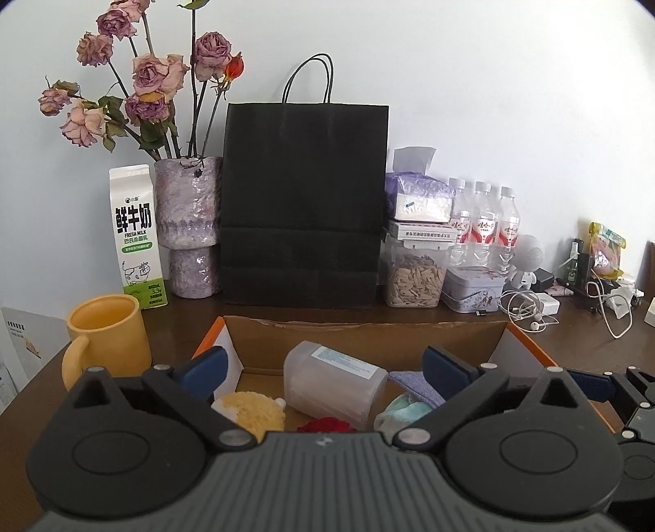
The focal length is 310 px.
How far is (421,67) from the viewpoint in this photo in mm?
473

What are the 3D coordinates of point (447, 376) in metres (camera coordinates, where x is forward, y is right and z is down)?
(0.111, 0.049, 0.042)

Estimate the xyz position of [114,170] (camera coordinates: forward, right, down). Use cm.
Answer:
(37.6, -33.0, -16.0)

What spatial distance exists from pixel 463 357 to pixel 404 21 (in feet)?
1.99

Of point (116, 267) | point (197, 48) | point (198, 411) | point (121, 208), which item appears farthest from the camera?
point (116, 267)

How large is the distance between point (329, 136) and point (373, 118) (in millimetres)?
72

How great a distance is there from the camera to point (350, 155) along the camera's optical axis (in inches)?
16.96

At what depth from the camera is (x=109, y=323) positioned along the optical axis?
30.6 cm

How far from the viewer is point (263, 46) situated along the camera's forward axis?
45.0cm

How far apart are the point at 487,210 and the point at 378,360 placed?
410mm

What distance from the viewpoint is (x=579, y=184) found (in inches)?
21.71

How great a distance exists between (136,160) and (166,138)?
0.18 metres

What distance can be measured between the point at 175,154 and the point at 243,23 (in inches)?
11.98

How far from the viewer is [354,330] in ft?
1.01

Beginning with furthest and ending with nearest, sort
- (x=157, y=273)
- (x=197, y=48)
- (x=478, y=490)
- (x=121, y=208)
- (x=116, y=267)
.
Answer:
1. (x=116, y=267)
2. (x=157, y=273)
3. (x=121, y=208)
4. (x=197, y=48)
5. (x=478, y=490)

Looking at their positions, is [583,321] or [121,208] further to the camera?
[583,321]

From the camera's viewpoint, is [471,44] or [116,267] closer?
[471,44]

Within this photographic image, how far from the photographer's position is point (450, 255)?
0.49 metres

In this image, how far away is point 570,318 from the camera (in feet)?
1.51

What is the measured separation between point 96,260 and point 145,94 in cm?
45.8

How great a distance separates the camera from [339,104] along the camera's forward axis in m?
0.41

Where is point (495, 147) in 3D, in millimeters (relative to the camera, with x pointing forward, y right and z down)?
(527, 355, -262)
